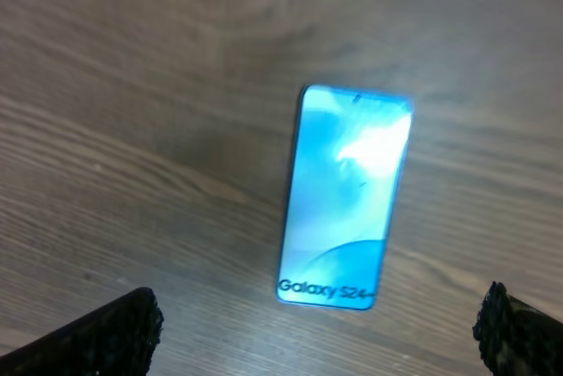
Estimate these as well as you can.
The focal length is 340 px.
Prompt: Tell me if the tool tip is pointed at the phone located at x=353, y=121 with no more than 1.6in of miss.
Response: Yes.

